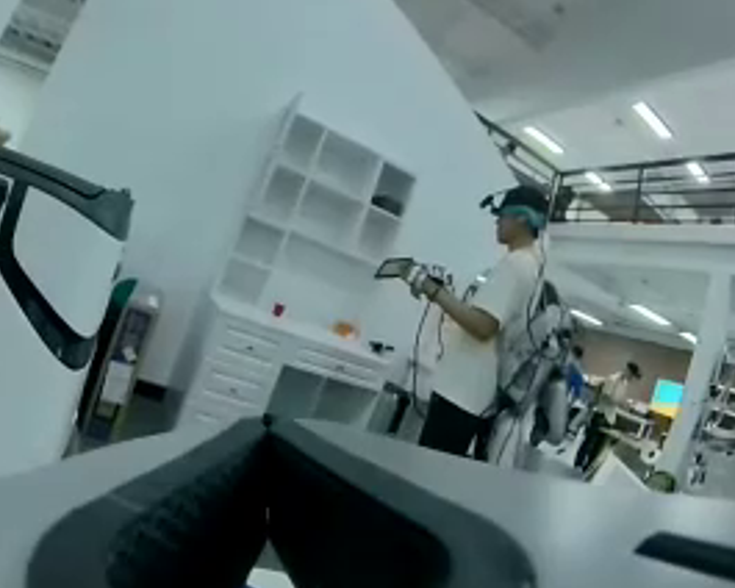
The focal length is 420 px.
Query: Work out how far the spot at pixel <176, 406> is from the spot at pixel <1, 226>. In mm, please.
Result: 1379 mm
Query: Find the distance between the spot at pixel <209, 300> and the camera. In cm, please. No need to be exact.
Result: 204 cm
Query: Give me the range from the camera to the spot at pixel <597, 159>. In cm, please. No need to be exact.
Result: 711 cm
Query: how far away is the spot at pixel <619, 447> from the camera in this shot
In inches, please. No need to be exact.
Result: 193 in
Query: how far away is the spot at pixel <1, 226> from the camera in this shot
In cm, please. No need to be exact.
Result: 71 cm
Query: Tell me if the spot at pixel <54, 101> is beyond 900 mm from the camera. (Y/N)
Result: Y
